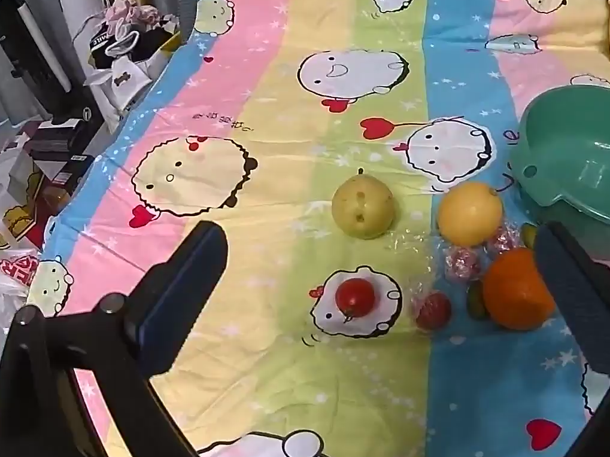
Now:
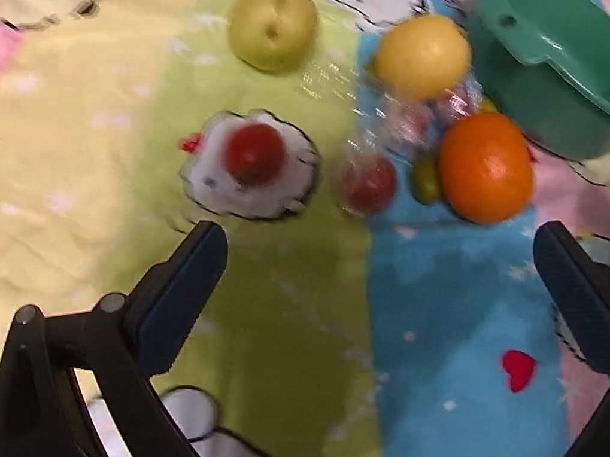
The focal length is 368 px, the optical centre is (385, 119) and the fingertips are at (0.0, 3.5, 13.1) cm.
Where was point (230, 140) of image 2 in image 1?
[340, 288]
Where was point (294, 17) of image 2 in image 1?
[373, 204]
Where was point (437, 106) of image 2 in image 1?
[488, 245]
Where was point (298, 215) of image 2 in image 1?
[385, 333]
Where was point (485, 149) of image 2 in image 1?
[513, 278]
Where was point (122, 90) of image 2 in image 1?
[265, 260]
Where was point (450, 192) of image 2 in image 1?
[491, 310]
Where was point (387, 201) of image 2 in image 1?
[442, 321]
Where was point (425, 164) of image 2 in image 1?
[475, 290]
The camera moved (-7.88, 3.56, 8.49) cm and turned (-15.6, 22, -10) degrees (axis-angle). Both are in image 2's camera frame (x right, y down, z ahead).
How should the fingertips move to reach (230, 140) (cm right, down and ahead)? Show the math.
Match in image 1: (340, 288)
Lens distortion: large, but it mostly cancels out here
Corrected for the turn = (340, 288) rotated by (15.6, -22, 10) degrees = (169, 169)
Parallax in x = 169 - 230 = -61 px
Pixels from centre = 169 - 385 = -216 px
Depth = (focal length * move right - pixels from centre * move ahead) / parallax = (368 * (-7.88) - (-216) * 8.49) / (-61) = (-2899.84 - (-1833.84)) / (-61) = -1066 / (-61) = 17.5 cm
Right of the camera ≈ -7.9 cm
Down from the camera ≈ 1.1 cm
From the fingertips = (right, down, depth) - fingertips = (-7.9, 1.1, 17.5) - (0.0, 3.5, 13.1) = (-7.9, -2.4, 4.4) cm
Would closing now pinch that exact spot? no
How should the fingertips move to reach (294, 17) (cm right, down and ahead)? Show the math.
Match in image 1: (373, 204)
Lens distortion: small
Corrected for the turn = (373, 204) rotated by (15.6, -22, 10) degrees = (217, 88)
Parallax in x = 217 - 294 = -77 px
Pixels from centre = 217 - 385 = -168 px
Depth = (focal length * move right - pixels from centre * move ahead) / parallax = (368 * (-7.88) - (-168) * 8.49) / (-77) = (-2899.84 - (-1426.32)) / (-77) = -1473.52 / (-77) = 19.1 cm
Right of the camera ≈ -4.9 cm
Down from the camera ≈ -5.6 cm
From the fingertips = (right, down, depth) - fingertips = (-4.9, -5.6, 19.1) - (0.0, 3.5, 13.1) = (-4.9, -9.1, 6.0) cm
Would closing now pinch that exact spot? no
